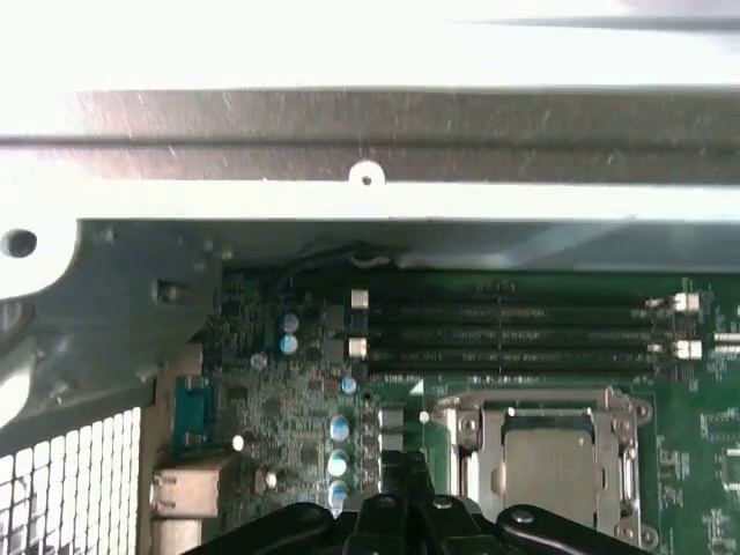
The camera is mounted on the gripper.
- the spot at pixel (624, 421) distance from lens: 0.201 m
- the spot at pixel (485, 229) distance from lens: 0.153 m
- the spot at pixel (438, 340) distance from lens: 0.209 m
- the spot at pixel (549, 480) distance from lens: 0.197 m
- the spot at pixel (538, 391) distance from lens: 0.207 m
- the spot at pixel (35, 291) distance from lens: 0.068 m
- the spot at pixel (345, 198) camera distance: 0.064 m
